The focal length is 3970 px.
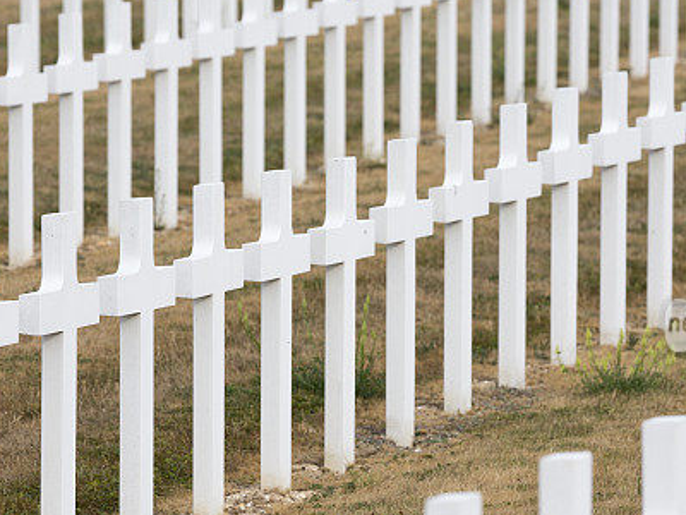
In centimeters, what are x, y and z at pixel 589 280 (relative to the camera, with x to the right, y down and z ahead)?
(106, 10, 1704)

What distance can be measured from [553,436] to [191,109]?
9560 millimetres

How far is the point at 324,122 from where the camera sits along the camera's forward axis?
2128 centimetres

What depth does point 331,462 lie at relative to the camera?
13256 mm

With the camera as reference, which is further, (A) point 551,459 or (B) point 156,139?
(B) point 156,139

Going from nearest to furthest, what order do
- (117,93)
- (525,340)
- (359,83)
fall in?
(525,340)
(117,93)
(359,83)

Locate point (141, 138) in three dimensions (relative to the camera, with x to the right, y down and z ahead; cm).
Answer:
(-110, -65, 2166)

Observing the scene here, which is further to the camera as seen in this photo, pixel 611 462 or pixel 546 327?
pixel 546 327

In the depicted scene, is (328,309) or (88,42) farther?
(88,42)

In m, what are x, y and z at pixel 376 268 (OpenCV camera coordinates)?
(0.14, 0.05, 17.14)

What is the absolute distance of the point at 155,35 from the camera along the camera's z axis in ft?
62.9

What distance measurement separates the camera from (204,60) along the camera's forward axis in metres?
19.4

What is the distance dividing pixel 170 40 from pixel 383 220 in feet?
18.2

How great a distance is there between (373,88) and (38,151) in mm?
1815

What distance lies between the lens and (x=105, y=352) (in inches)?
596

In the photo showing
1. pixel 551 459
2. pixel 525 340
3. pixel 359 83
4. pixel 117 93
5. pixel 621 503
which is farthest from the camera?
pixel 359 83

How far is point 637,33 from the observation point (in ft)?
78.8

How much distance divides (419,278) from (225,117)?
220 inches

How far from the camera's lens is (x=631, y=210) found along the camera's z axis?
18955mm

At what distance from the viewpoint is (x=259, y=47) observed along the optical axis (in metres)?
19.8

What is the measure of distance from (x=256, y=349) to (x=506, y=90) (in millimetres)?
7755

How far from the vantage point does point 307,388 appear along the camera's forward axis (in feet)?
47.9

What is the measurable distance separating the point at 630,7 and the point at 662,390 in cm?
1104
